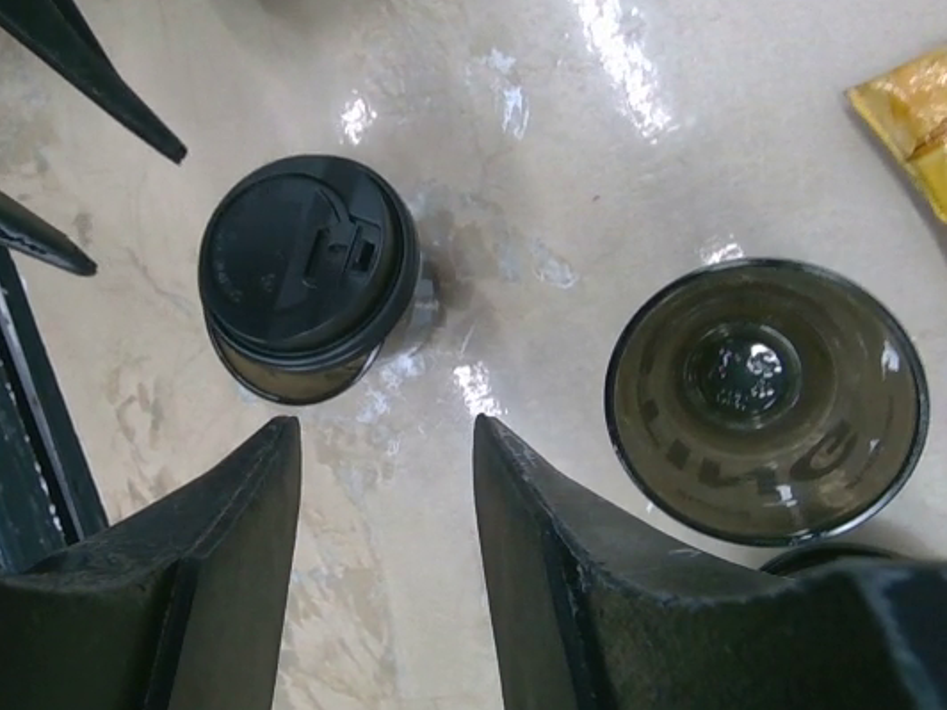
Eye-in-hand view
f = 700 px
**Is the yellow snack packet to your left, gripper-wise?**
no

**How far forward must the end effector still travel before its fingertips come level with the black lid at 303,260 in inches? Reply in plain English.**
It's 4.4 inches.

**How far must I push the gripper forward so the fingertips line up with the yellow snack packet in inches? Reply in plain English.**
Roughly 5.9 inches.

**Figure out whether the black lid at 303,260 lies left or right of the hand. Reply in plain English.**
Left, judging by the image.

